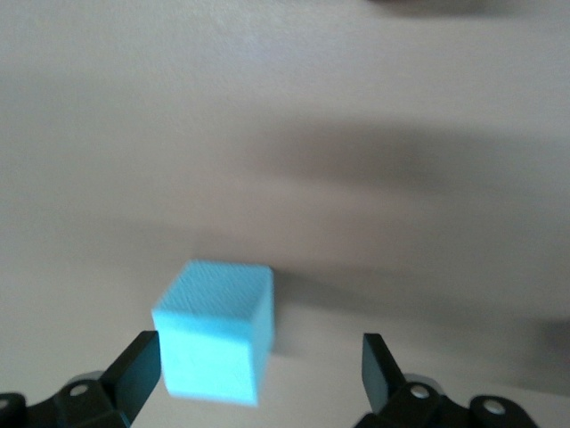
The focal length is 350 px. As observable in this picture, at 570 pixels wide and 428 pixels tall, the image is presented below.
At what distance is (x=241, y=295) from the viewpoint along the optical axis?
0.21 m

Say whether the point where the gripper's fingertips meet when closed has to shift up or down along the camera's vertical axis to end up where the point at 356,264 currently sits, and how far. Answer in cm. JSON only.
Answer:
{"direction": "up", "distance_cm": 2.6}

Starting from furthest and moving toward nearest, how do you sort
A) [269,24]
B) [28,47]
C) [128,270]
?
[128,270]
[28,47]
[269,24]

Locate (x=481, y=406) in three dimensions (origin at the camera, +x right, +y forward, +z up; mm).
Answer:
(55, 96, -54)

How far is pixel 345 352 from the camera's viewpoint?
268 mm

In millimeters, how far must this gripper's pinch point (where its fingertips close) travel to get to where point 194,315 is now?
53

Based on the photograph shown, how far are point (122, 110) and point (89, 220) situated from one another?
89mm

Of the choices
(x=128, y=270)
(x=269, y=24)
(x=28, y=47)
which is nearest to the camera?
(x=269, y=24)

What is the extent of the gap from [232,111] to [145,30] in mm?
67

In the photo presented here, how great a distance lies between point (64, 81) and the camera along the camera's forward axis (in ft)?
0.71

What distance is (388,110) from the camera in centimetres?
19.8

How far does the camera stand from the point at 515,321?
23.6 cm

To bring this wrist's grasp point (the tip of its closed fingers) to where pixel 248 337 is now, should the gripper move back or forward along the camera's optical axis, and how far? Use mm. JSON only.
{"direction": "forward", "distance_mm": 32}

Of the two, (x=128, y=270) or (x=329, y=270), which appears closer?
(x=329, y=270)

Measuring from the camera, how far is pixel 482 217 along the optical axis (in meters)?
0.21

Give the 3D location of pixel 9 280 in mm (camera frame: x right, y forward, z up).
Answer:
(-233, 286, -55)

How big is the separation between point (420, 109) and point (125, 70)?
178 mm

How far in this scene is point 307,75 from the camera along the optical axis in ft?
0.65

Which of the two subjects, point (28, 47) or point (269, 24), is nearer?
point (269, 24)

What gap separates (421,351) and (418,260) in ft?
0.26

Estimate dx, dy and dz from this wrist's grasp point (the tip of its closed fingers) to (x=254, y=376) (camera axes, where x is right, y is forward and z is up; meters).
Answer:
(-0.009, 0.045, -0.038)

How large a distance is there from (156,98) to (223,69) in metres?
0.05

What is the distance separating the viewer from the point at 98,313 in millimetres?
287

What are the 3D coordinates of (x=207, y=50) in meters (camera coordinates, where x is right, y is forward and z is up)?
(-0.046, 0.199, 0.096)

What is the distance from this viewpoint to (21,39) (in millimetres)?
211

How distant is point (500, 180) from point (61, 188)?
293mm

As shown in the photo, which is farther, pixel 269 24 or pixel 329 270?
pixel 329 270
